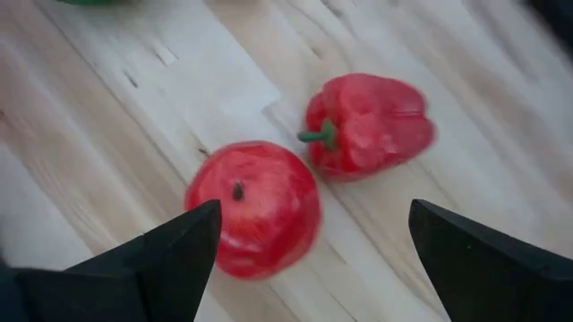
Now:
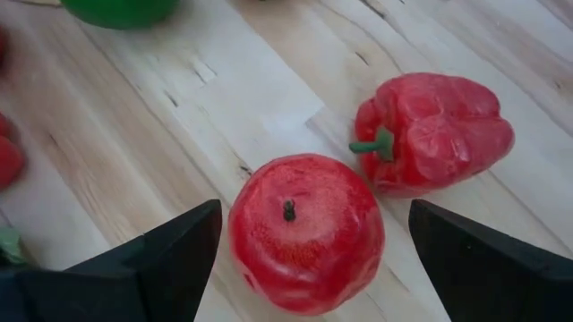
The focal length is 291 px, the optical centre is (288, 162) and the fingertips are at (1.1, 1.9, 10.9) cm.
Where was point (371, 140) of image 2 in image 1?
[317, 131]
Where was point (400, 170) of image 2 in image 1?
[339, 158]
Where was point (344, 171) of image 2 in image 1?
[289, 158]
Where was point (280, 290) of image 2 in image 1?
[229, 259]
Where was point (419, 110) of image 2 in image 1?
[357, 107]
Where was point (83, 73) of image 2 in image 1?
[35, 48]
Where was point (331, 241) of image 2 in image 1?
[274, 217]
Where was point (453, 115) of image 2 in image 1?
[384, 114]
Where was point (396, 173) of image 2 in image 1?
[336, 161]
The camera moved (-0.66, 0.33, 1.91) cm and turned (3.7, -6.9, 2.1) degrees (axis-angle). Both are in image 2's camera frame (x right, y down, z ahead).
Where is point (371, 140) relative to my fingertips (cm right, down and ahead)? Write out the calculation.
Same point in image 1: (317, 131)
Lens distortion: small
With the camera's turn undone = (317, 131) rotated by (-3.7, 6.9, -2.1) degrees = (352, 148)
Parallax in x = 352 − 371 = -19 px
Pixels from centre = 352 − 288 = 64 px
Depth = (focal length × move right − pixels from centre × move ahead) / parallax = (291 × (-0.66) − 64 × 1.91) / (-19) = (-192.06 − 122.24) / (-19) = -314.3 / (-19) = 16.5 cm
Right of the camera = (x − centre x) × depth / focal length = (371 − 288) × 16.5 / 291 = 4.7 cm
Down from the camera = (y − centre y) × depth / focal length = (140 − 162) × 16.5 / 291 = -1.2 cm
From the fingertips = (right, down, depth) − fingertips = (4.7, -1.2, 16.5) − (1.1, 1.9, 10.9) = (3.6, -3.1, 5.6) cm
Would the fingertips close on that exact spot? no
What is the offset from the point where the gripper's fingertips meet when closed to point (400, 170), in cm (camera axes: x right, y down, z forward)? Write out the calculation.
Same point in image 1: (339, 158)
Lens distortion: small
With the camera's turn undone = (339, 158) rotated by (-3.7, 6.9, -2.1) degrees = (376, 174)
Parallax in x = 376 − 400 = -24 px
Pixels from centre = 376 − 288 = 88 px
Depth = (focal length × move right − pixels from centre × move ahead) / parallax = (291 × (-0.66) − 88 × 1.91) / (-24) = (-192.06 − 168.08) / (-24) = -360.14 / (-24) = 15.0 cm
Right of the camera = (x − centre x) × depth / focal length = (400 − 288) × 15.0 / 291 = 5.8 cm
Down from the camera = (y − centre y) × depth / focal length = (170 − 162) × 15.0 / 291 = 0.4 cm
From the fingertips = (right, down, depth) − fingertips = (5.8, 0.4, 15.0) − (1.1, 1.9, 10.9) = (4.7, -1.5, 4.1) cm
Would the fingertips close on that exact spot? no
